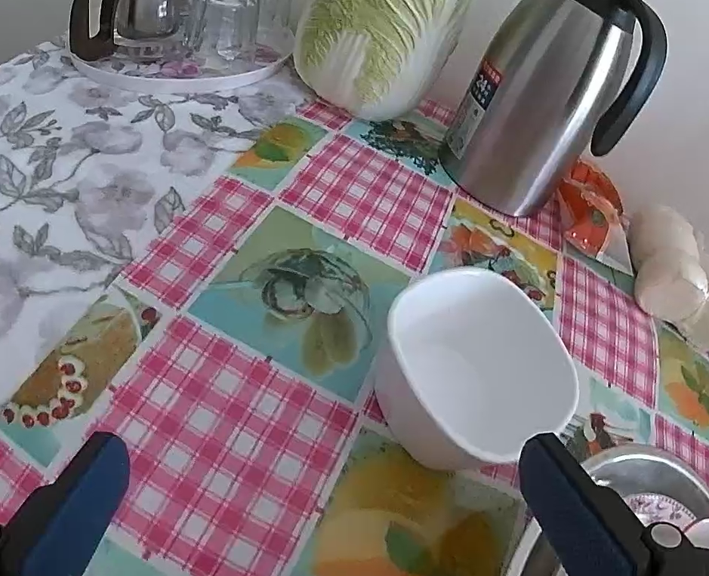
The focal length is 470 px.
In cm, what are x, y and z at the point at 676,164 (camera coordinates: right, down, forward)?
(42.5, -16.3, 48.5)

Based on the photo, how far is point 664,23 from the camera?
0.382 metres

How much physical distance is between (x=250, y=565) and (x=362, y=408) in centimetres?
10.9

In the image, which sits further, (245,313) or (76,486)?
(245,313)

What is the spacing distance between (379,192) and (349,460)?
22.3 cm

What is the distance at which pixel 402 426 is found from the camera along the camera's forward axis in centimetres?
23.2

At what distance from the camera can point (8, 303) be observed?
22.4 centimetres

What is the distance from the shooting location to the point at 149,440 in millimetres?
210

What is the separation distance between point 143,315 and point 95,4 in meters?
0.371

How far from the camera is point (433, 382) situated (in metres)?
0.282

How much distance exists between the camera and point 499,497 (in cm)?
24.9

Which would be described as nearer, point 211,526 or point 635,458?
point 211,526

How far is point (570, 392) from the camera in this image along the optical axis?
235 mm

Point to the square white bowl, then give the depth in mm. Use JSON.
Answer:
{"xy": [475, 368], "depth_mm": 293}

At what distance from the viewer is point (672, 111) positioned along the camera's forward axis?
0.445m

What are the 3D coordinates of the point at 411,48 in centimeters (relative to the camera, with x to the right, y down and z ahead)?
(5.2, -20.8, 36.3)

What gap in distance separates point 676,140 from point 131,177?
24.00 inches

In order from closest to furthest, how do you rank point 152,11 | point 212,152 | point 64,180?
point 64,180 < point 212,152 < point 152,11
